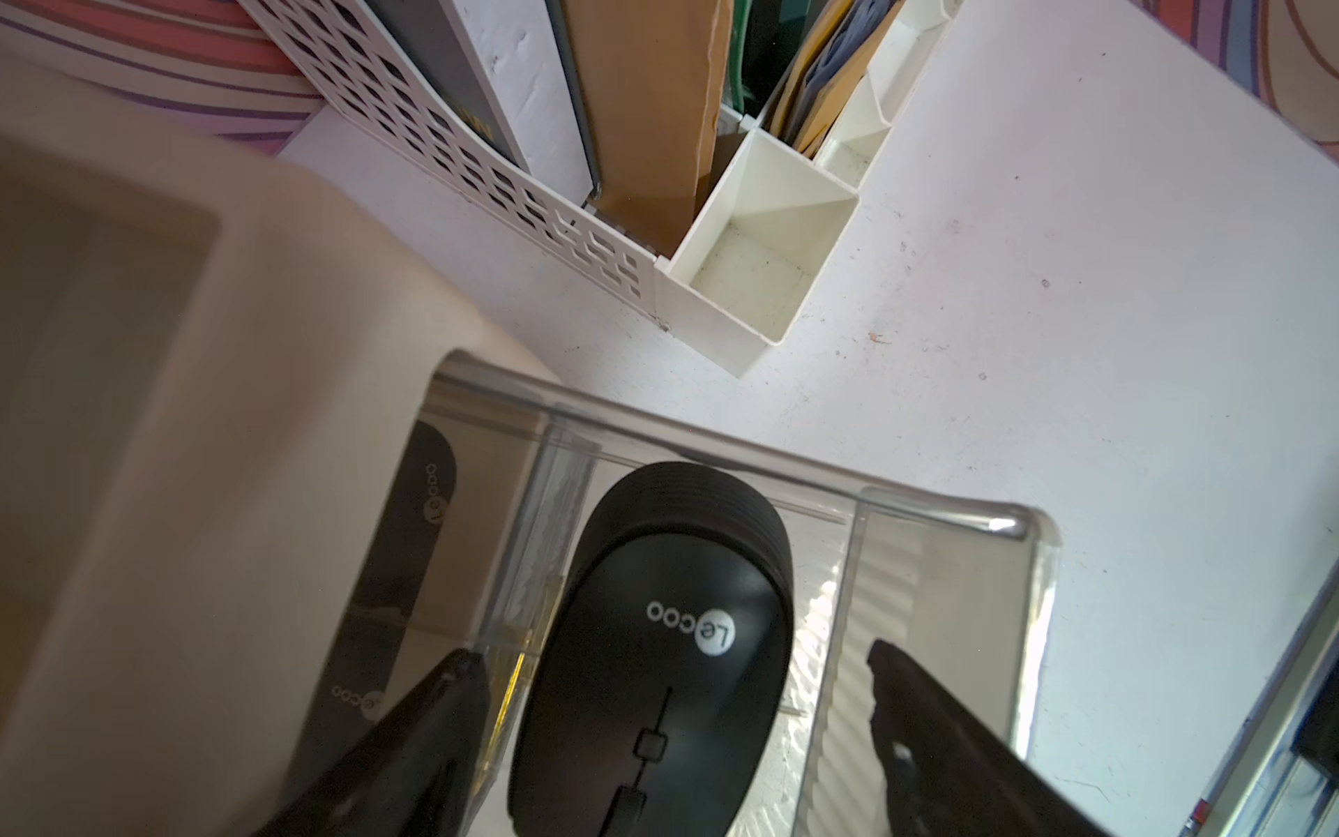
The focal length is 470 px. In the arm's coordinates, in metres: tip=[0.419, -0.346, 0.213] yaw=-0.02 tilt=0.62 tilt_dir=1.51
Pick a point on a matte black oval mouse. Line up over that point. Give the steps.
Matte black oval mouse: pixel (653, 731)
Spot straight below the gripper: (662, 549)
Offset right in the picture ≈ -0.004 m
Offset up in the picture ≈ -0.012 m
Picture right, in the arm's axes = (cos(yaw), sin(yaw)) = (cos(-0.02), sin(-0.02)) = (1.000, -0.020)
Picture up, in the arm's axes = (-sin(yaw), cos(yaw)) = (0.020, 1.000)
Move = offset right × picture right + offset up × picture up = -0.004 × (1.000, -0.020) + (-0.012) × (0.020, 1.000) = (-0.004, -0.012) m
Target = tip + move = (0.419, -0.346) + (-0.004, -0.012) = (0.415, -0.358) m
Distance to move = √((-0.004)² + (-0.012)²) = 0.013 m
Already lined up (within 0.02 m)? 0.013 < 0.02, so yes
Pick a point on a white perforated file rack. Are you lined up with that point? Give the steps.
White perforated file rack: pixel (507, 182)
Spot straight below the gripper: (662, 549)
Offset right in the picture ≈ -0.084 m
Offset up in the picture ≈ 0.187 m
Picture right, in the arm's axes = (cos(yaw), sin(yaw)) = (cos(-0.02), sin(-0.02)) = (1.000, -0.020)
Picture up, in the arm's axes = (-sin(yaw), cos(yaw)) = (0.020, 1.000)
Move = offset right × picture right + offset up × picture up = -0.084 × (1.000, -0.020) + 0.187 × (0.020, 1.000) = (-0.080, 0.189) m
Target = tip + move = (0.419, -0.346) + (-0.080, 0.189) = (0.339, -0.157) m
Distance to move = √((-0.080)² + 0.189²) = 0.205 m
Lined up (within 0.02 m)? 0.205 ≥ 0.02, so no
